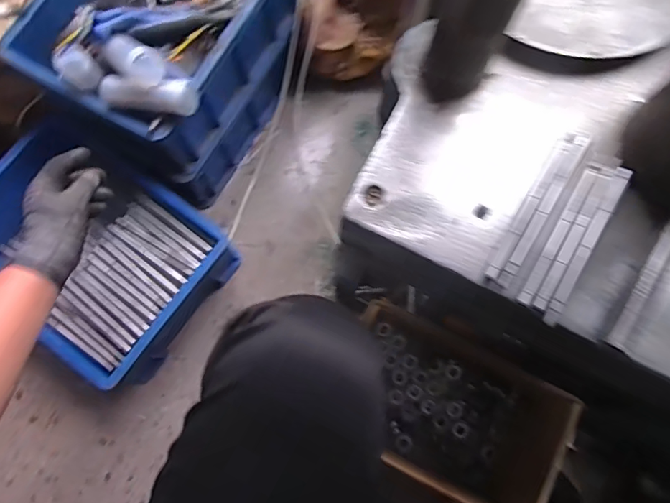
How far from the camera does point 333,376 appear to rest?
384 millimetres

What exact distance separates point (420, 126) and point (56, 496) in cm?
83.2

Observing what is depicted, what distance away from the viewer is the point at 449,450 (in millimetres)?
786

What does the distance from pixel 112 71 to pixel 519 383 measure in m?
0.787

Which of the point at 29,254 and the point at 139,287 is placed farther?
the point at 139,287

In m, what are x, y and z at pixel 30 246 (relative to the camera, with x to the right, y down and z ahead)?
(-0.336, -0.006, 0.514)

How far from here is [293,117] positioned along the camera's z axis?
94.3 centimetres

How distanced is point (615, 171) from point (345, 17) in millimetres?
610

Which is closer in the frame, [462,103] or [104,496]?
[462,103]

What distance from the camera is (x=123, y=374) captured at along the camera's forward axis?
71.1cm

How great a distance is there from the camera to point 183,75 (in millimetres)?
634

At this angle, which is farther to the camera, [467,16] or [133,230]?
[133,230]

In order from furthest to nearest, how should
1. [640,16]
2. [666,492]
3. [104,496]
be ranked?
[104,496]
[666,492]
[640,16]

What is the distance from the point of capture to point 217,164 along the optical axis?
89.5cm

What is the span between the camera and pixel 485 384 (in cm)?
79.2

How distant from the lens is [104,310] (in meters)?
0.740

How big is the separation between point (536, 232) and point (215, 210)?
0.637m

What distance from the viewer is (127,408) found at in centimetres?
83.4

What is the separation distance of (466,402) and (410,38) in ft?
1.939

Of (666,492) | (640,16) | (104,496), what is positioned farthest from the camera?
(104,496)

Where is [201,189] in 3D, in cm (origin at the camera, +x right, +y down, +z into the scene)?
(-25.3, -11.7, 88.8)

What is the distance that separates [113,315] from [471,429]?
60.7cm

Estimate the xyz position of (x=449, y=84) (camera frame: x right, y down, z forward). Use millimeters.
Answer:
(111, -163, 467)
